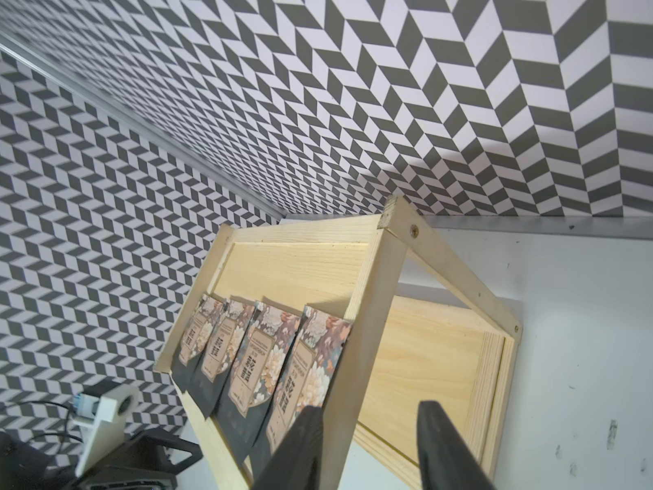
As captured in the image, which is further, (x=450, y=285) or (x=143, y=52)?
(x=143, y=52)

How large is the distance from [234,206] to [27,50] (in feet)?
1.540

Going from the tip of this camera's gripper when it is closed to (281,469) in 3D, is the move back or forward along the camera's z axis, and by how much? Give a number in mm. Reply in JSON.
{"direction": "back", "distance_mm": 34}

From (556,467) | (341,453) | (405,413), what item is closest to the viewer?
(341,453)

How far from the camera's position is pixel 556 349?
0.240 meters

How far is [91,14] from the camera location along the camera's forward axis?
1.284ft

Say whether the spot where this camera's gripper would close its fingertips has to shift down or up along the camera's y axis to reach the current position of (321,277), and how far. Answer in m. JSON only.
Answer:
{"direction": "up", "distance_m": 0.032}

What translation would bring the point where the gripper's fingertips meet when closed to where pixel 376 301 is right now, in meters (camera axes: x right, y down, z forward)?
(0.018, -0.027, 0.043)

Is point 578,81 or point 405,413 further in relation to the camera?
point 405,413

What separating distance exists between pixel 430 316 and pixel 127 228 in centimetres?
74.1

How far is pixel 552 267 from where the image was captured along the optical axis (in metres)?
0.276

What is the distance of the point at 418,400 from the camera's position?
0.290 metres

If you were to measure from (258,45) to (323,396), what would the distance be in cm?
32.1

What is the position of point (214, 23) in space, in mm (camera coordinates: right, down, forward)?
(-113, -213, 301)

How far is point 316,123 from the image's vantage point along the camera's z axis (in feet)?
1.244

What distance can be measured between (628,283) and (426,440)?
0.291 metres

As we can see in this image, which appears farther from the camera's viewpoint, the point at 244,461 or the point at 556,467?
the point at 556,467

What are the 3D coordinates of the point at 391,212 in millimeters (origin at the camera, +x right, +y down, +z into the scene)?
(35, -16, 143)

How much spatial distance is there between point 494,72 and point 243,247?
0.294 metres

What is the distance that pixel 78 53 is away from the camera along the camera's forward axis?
52.6 cm

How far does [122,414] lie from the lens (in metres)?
0.349

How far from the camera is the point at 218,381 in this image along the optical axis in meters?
0.219

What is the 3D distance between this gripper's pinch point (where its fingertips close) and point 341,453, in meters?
0.044

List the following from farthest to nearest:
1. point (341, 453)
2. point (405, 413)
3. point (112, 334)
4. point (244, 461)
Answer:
point (112, 334), point (405, 413), point (341, 453), point (244, 461)

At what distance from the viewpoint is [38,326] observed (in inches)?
25.34

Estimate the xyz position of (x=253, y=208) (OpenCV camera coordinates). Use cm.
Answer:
(-22.5, -10.4, 89.7)

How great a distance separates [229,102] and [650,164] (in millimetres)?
487
